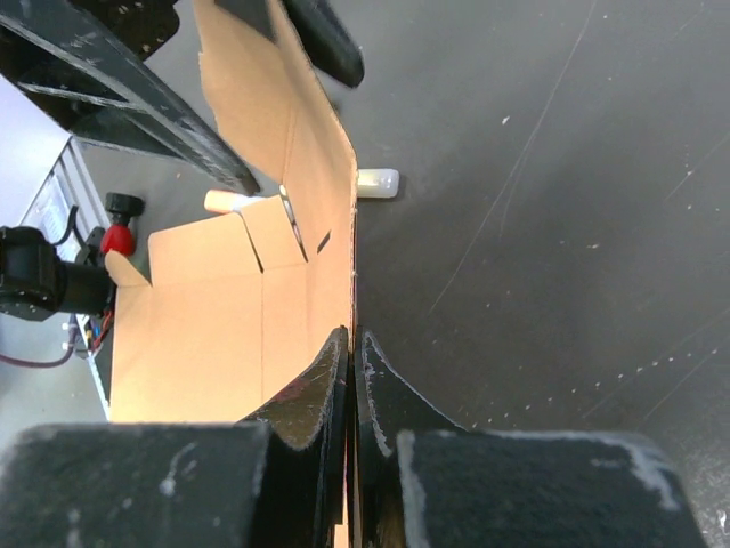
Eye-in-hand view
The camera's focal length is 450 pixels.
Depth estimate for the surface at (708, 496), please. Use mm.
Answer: The depth is 235 millimetres.
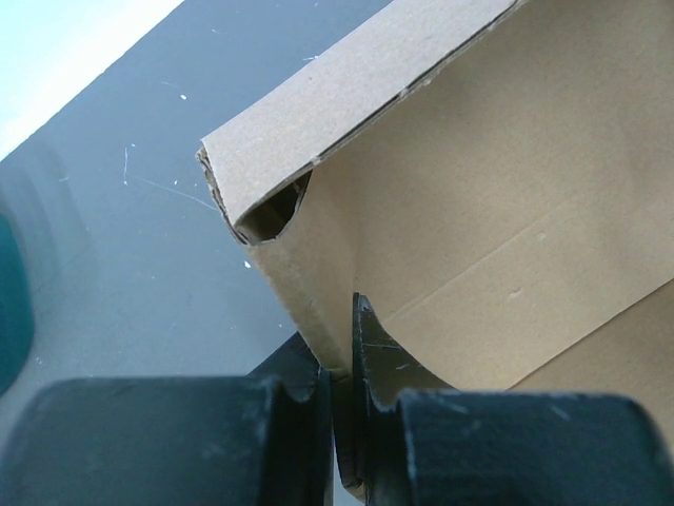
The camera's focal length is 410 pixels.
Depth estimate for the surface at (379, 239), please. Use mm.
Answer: The depth is 162 millimetres.
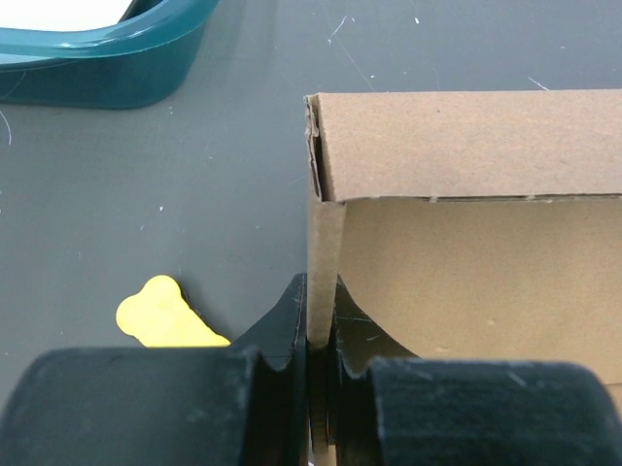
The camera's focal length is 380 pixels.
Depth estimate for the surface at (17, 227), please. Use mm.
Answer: The depth is 248 millimetres.
